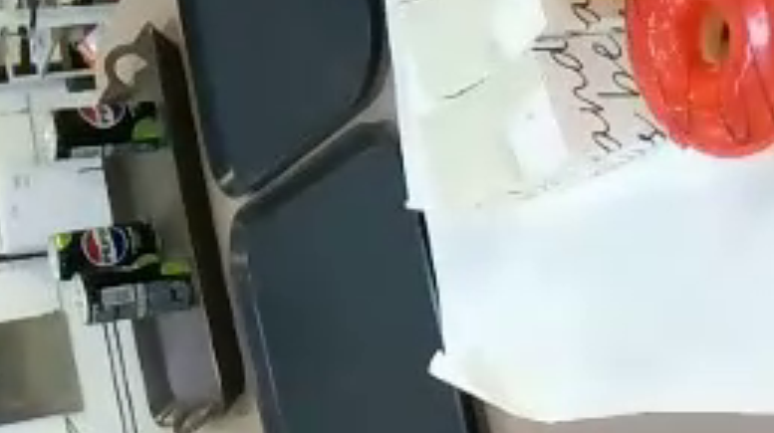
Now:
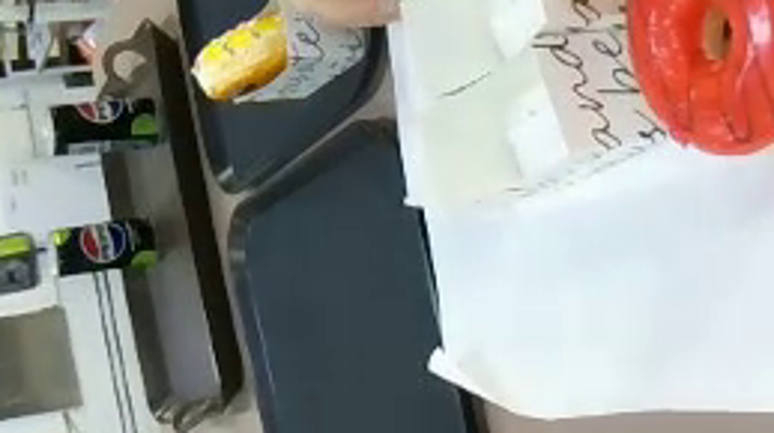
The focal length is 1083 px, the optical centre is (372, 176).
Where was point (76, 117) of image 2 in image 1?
[78, 121]
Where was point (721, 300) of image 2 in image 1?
[721, 302]
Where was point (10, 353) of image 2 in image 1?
[11, 357]
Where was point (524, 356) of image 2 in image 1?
[524, 359]
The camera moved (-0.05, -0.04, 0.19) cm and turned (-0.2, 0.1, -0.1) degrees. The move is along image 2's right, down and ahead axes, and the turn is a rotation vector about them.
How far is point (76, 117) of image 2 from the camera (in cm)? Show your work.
Match in image 1: (78, 121)
Lens distortion: too large to triangulate
Depth ~ 105.7 cm
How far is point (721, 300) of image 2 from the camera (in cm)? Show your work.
Match in image 1: (721, 302)
Lens distortion: too large to triangulate
Depth ~ 41.3 cm
